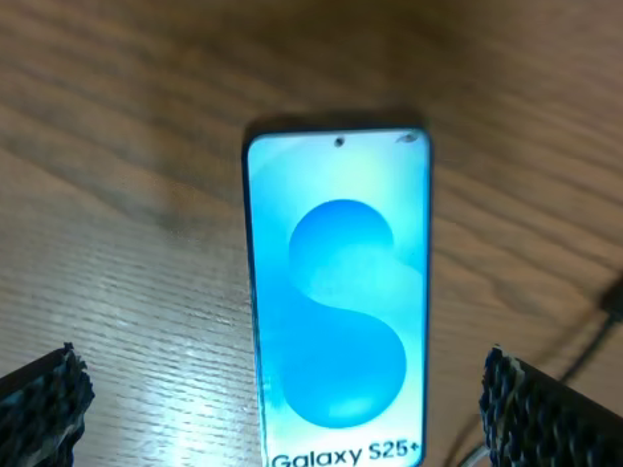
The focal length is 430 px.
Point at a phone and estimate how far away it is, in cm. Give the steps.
Position in the image: (334, 166)
Edges: (252, 288), (427, 288)
Size in the image = 427 - 252 = 175 px
True size: about 7.3 cm
Depth = focal length * true size / size in the image = 430 * 7.3 / 175 = 17.9 cm
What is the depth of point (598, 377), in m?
0.215
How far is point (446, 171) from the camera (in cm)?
18.3
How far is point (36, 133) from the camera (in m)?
0.158
